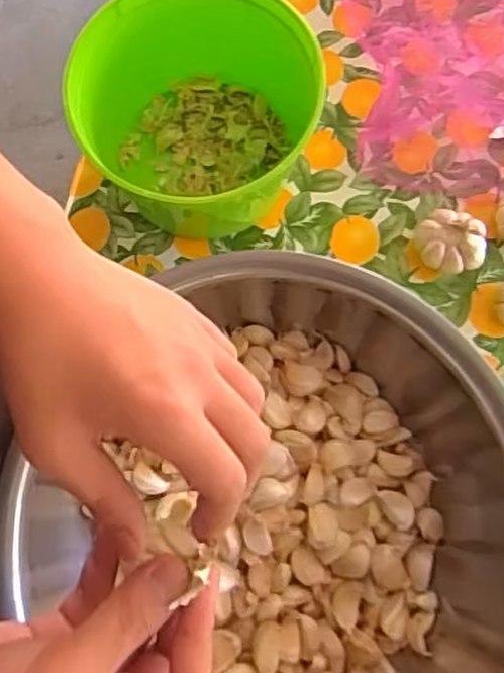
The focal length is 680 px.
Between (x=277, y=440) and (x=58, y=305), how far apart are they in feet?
1.06

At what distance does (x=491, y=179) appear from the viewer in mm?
679

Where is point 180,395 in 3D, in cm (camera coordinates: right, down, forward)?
(-3.1, 2.2, 30.4)

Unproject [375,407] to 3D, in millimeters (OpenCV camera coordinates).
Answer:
(102, 53, 614)

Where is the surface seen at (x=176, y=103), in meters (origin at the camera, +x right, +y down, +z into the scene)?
(-0.077, -0.239, 0.665)

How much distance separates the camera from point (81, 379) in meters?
0.30

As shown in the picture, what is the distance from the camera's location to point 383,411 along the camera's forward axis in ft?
2.02

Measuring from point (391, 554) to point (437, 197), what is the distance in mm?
320

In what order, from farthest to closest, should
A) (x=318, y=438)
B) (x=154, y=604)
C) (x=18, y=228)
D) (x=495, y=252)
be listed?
(x=495, y=252) → (x=318, y=438) → (x=154, y=604) → (x=18, y=228)

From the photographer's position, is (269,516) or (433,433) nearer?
(269,516)

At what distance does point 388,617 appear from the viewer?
1.936 ft

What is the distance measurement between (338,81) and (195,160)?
0.579 feet

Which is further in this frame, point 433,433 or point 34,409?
point 433,433

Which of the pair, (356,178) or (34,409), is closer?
(34,409)

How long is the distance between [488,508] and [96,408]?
0.43m

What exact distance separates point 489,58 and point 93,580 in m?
0.62

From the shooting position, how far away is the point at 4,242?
0.956ft

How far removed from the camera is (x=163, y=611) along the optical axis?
13.07 inches

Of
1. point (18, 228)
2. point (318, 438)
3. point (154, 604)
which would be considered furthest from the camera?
point (318, 438)

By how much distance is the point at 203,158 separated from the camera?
0.67 metres

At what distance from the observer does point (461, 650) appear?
0.60 meters

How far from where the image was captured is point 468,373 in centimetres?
52.6

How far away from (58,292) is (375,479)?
1.229ft
